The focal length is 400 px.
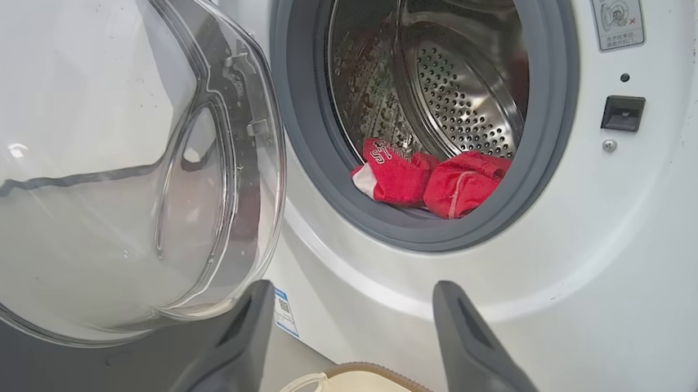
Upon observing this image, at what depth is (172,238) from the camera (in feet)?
0.884

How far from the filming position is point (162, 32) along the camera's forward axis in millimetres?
266

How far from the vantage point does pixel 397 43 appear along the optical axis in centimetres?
65.9

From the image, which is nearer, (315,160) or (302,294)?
(315,160)

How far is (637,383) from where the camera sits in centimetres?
29.9

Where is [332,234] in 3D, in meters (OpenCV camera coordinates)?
(-0.023, 0.051, 0.523)

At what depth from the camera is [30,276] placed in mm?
211

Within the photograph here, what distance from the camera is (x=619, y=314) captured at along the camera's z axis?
0.290m

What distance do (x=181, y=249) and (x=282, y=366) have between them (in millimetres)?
474

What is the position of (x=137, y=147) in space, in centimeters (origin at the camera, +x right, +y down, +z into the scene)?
(-13.2, -3.0, 24.8)

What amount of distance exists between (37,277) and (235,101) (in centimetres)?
18.3

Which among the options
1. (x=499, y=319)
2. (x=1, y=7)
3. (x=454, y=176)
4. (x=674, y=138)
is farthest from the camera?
(x=454, y=176)

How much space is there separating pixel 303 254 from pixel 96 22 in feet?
1.242

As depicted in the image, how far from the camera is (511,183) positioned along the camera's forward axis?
12.92 inches

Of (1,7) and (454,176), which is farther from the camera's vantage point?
(454,176)

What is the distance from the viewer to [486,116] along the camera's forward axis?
66.2cm

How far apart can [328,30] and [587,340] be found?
0.412 m

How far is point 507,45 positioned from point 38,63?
1.869 ft

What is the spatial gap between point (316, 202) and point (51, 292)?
1.080 ft

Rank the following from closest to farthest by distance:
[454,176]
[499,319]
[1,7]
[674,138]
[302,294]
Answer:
[1,7] → [674,138] → [499,319] → [454,176] → [302,294]

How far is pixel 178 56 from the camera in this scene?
27.6cm

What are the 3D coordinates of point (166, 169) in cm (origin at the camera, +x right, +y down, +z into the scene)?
(-12.2, -1.8, 26.6)

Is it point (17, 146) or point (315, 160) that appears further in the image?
point (315, 160)
